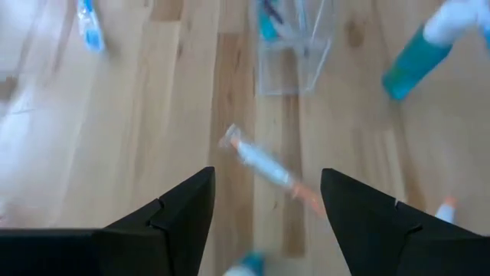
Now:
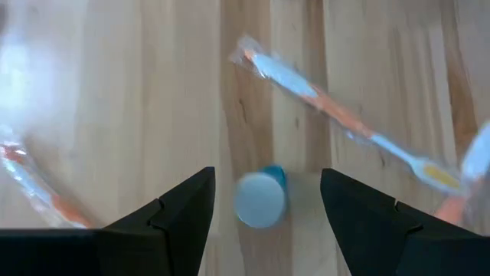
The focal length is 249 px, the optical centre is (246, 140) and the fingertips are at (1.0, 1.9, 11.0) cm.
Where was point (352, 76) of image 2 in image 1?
[323, 166]
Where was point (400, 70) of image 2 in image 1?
[363, 164]
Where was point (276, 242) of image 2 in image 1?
out of view
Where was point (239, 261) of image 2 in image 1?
out of view
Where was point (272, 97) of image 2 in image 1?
[254, 183]
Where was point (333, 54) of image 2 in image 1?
[307, 147]
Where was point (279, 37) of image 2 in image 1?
[262, 128]
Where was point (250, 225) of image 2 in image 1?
out of view
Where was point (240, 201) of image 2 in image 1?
out of view
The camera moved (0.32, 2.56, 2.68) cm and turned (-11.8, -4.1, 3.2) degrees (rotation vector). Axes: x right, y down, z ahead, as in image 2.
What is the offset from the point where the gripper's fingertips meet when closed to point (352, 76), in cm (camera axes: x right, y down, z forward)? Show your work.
In image 1: (323, 166)
Lens distortion: small
Corrected for the turn = (323, 166) rotated by (11.8, 4.1, -3.2) degrees = (343, 110)
Disparity in y = 110 − 76 = 34 px
Pixels from centre = 110 − 140 = -30 px
Depth = (focal length × move down − pixels from centre × move ahead) / disparity = (249 × 2.56 − (-30) × 2.68) / 34 = (637.44 − (-80.4)) / 34 = 717.84 / 34 = 21.1 cm
Right of the camera = (x − centre x) × depth / focal length = (352 − 246) × 21.1 / 249 = 9.0 cm
Down from the camera = (y − centre y) × depth / focal length = (76 − 140) × 21.1 / 249 = -5.4 cm
From the fingertips = (right, down, depth) − fingertips = (9.0, -5.4, 21.1) − (1.0, 1.9, 11.0) = (8.0, -7.3, 10.1) cm
Between the fingers? no
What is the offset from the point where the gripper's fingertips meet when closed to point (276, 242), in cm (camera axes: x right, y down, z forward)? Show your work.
In image 1: out of view, so can't triangulate
Estimated depth ≈ 19.2 cm
Right of the camera = (x − centre x) × depth / focal length = (276 − 246) × 19.2 / 249 = 2.3 cm
Down from the camera = (y − centre y) × depth / focal length = (242 − 140) × 19.2 / 249 = 7.9 cm
From the fingertips = (right, down, depth) − fingertips = (2.3, 7.9, 19.2) − (1.0, 1.9, 11.0) = (1.3, 6.0, 8.2) cm
Between the fingers? no
